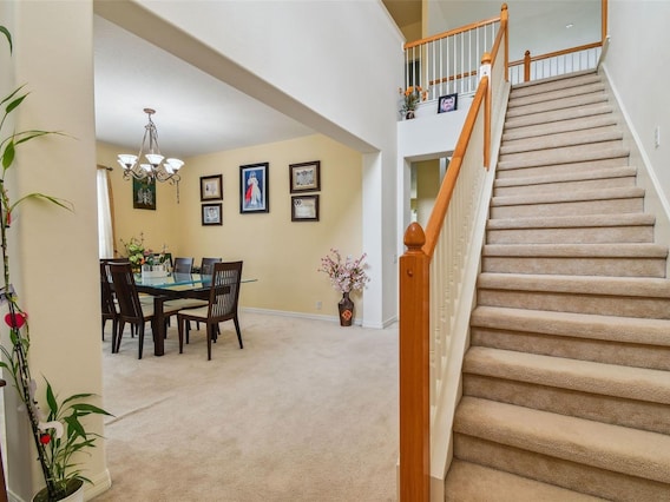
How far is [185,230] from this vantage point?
6621 mm

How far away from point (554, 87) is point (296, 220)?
3.72m

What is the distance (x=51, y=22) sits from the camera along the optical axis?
1504 millimetres

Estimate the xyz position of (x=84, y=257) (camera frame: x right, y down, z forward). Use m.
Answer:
(-1.10, 0.03, 1.61)

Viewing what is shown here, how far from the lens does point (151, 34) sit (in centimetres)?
202

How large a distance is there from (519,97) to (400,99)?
1471mm

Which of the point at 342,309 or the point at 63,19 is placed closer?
the point at 63,19

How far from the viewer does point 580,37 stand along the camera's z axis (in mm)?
6223

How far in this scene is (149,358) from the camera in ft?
11.7

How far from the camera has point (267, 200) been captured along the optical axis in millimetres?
5689

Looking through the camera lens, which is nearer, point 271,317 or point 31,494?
point 31,494

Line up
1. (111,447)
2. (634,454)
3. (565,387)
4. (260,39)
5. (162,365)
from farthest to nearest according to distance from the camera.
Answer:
(162,365) > (260,39) > (111,447) > (565,387) > (634,454)

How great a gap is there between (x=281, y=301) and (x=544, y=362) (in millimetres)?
4299

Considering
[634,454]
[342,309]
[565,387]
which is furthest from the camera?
[342,309]

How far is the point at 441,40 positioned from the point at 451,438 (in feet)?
17.6

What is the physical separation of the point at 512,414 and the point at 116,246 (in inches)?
233

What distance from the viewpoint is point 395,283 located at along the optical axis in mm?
4872

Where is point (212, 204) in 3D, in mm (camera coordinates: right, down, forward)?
(-2105, -807, 6275)

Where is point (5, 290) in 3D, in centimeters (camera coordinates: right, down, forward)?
(-119, 14, 134)

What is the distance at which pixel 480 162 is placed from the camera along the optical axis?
2.75m

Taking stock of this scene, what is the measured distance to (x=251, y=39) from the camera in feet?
8.05

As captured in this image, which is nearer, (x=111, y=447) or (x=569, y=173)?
(x=111, y=447)

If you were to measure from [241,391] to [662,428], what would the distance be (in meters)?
2.48
